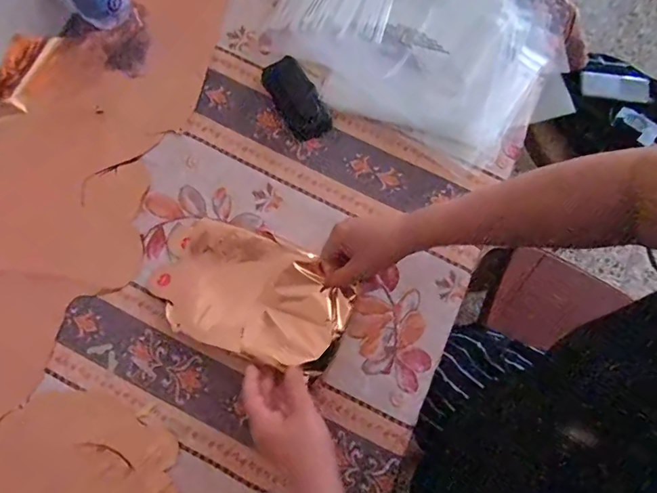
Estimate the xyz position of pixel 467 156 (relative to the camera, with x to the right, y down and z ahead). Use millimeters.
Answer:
(168, -109, 545)

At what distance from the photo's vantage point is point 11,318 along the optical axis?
1.616ft

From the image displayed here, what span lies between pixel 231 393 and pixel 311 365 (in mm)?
93

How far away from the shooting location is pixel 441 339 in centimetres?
50.1

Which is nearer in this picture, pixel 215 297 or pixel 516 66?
pixel 215 297

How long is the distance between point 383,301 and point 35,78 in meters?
0.50

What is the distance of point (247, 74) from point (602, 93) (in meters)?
0.65

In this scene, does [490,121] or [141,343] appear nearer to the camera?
[141,343]

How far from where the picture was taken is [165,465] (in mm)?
466

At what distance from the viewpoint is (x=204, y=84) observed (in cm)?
56.3

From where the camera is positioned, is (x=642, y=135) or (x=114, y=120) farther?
(x=642, y=135)

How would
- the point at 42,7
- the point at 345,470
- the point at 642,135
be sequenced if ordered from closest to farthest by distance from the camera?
the point at 345,470, the point at 42,7, the point at 642,135

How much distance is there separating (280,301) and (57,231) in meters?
0.27

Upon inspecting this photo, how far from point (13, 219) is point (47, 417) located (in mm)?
225

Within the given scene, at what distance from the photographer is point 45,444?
462 mm

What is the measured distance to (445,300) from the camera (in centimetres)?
51.3

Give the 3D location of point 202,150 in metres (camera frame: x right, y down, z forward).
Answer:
(-0.153, -0.116, 0.544)

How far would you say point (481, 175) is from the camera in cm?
54.5

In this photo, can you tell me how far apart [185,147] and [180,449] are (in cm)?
34.2

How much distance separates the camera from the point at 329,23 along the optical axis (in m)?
0.56

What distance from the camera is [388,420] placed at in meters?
0.48

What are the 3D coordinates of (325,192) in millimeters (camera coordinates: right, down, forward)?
(-4, -65, 541)

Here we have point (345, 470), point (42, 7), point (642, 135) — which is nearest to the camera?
point (345, 470)
